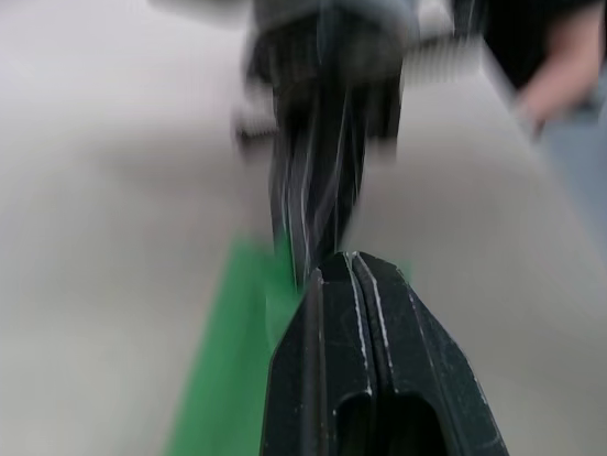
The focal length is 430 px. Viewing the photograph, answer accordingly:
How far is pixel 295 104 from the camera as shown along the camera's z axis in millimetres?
142

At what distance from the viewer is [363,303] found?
70 millimetres

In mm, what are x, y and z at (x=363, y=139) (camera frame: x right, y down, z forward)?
(20, -30, 145)

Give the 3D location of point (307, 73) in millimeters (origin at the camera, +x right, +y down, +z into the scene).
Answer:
(1, -49, 137)

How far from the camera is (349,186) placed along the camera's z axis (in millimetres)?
140

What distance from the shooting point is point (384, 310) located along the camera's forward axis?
6.9cm

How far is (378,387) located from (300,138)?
10.7 cm

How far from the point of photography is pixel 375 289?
0.238 feet

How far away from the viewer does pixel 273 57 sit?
14.6cm

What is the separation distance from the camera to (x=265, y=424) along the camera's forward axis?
6.1 cm

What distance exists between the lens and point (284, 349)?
0.067 m

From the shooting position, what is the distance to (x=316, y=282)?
0.248ft

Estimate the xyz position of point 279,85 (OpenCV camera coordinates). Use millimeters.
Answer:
(-8, -47, 145)

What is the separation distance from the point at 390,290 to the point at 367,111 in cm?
8.9
